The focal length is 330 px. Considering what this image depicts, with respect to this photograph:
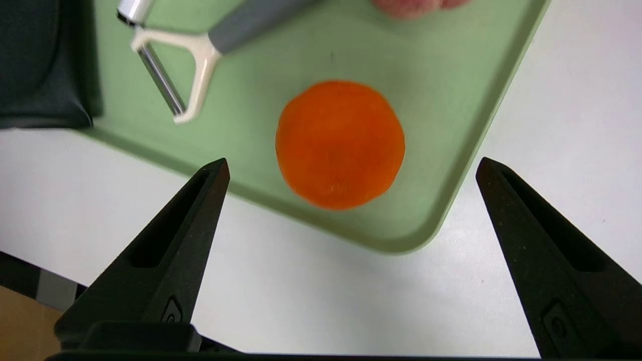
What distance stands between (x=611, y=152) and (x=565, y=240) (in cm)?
17.1

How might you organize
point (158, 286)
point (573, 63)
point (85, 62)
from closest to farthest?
point (158, 286)
point (573, 63)
point (85, 62)

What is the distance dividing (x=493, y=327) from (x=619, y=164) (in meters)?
0.138

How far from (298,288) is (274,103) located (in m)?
0.143

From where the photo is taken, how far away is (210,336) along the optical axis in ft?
0.914

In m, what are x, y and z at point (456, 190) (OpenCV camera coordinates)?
(0.091, 0.004, 0.222)

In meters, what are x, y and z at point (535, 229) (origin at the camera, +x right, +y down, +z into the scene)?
(0.059, 0.012, 0.090)

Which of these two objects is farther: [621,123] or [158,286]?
[621,123]

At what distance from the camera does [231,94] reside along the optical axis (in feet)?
0.768

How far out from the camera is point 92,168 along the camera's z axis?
257 mm

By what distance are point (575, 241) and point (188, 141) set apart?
237mm

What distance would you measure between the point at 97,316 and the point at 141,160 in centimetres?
20.7

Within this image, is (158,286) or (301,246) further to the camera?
(301,246)

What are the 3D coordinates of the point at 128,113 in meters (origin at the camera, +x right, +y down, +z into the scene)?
(-0.147, -0.054, 0.245)

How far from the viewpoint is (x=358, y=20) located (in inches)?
8.37

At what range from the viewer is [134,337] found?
60 millimetres

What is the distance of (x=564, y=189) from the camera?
215 mm

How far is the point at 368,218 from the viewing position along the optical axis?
238mm

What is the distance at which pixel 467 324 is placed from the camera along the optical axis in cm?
24.2

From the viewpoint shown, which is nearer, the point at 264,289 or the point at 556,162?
the point at 556,162

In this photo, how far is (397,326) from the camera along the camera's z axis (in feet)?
0.823

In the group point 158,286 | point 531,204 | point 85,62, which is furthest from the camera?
point 85,62
